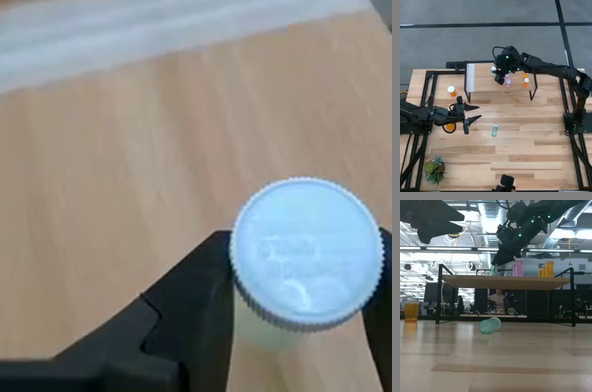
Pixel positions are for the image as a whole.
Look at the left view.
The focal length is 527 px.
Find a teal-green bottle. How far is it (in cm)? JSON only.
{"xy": [305, 260], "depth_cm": 8.7}
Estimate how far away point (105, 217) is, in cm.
17.3
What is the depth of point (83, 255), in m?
0.166
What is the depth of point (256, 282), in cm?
8.5
